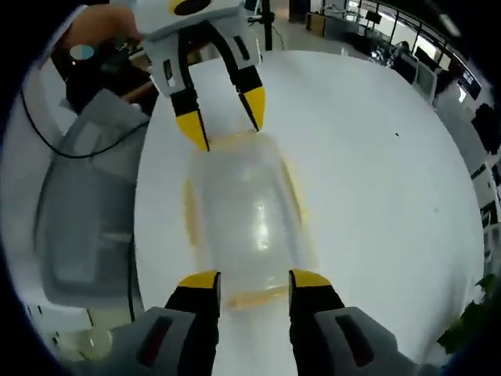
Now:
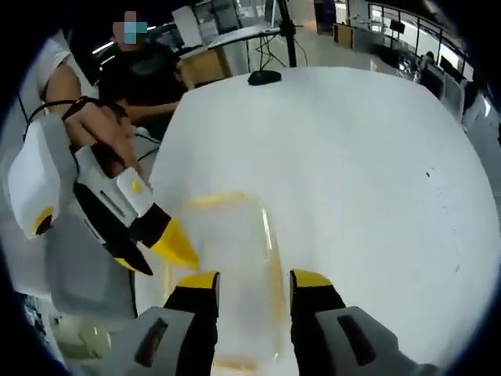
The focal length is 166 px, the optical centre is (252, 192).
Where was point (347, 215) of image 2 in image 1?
[334, 162]
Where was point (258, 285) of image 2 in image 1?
[271, 225]
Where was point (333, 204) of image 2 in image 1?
[321, 154]
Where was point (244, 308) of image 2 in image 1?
[261, 251]
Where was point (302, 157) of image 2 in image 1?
[290, 119]
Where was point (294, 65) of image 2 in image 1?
[270, 49]
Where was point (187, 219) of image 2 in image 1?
[190, 177]
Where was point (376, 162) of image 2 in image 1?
[352, 125]
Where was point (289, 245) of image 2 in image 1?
[291, 187]
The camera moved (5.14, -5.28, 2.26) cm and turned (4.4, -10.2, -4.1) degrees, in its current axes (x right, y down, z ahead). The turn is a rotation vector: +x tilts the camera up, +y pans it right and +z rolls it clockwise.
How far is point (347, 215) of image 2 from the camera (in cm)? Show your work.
Match in image 1: (334, 162)
Lens distortion: too large to triangulate
Estimated depth ≈ 20.3 cm
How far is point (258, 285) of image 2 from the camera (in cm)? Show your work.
Match in image 1: (271, 225)
Lens distortion: too large to triangulate
Estimated depth ≈ 18.5 cm
